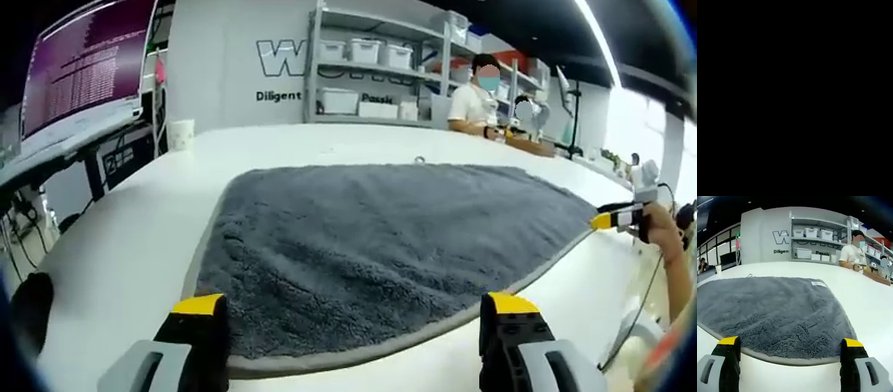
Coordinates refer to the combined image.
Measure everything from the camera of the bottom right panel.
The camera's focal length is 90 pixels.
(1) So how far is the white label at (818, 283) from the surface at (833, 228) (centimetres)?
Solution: 291.2 cm or so.
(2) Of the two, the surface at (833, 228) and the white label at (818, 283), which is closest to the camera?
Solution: The white label at (818, 283) is nearer.
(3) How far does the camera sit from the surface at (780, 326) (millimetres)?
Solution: Approximately 140 mm.
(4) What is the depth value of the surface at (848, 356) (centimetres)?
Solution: I'd estimate 6.0 cm.
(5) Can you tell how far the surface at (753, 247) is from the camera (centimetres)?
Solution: It's 231.4 cm away.
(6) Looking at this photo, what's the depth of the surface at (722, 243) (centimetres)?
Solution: Roughly 260.5 cm.
